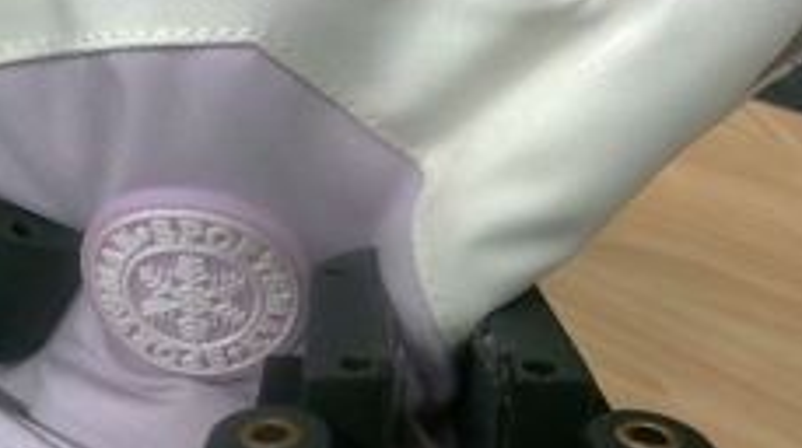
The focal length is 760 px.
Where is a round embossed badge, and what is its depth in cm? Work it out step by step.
Pixel: (194, 274)
Edge pixels: (92, 290), (299, 290)
Size in the image = 299 - 92 = 207 px
Physical size ≈ 2.5 cm
Distance from the camera = focal length * physical size / size in the image = 760 * 2.5 / 207 = 9.2 cm
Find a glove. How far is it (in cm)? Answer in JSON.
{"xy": [264, 64], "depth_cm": 8.0}
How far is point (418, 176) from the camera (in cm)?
8.6
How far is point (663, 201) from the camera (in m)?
0.357
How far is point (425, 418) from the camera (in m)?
0.094
